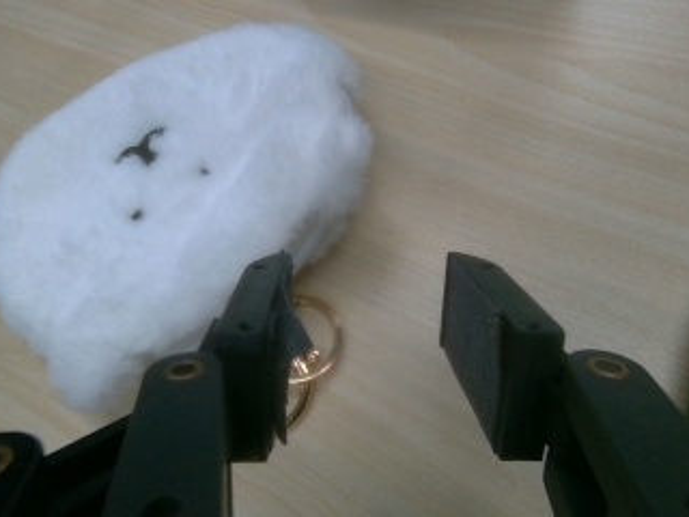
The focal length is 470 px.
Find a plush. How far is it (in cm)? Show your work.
Position in the image: (188, 173)
Edge pixels: (8, 324), (346, 56)
Apparent size = sqrt((346 - 8)^2 + (324 - 56)^2) = 431 px
Physical size: about 14.2 cm
Depth = focal length * physical size / apparent size = 470 * 14.2 / 431 = 15.5 cm
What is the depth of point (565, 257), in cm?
14.1
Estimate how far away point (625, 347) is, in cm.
12.8
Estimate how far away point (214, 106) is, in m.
0.158
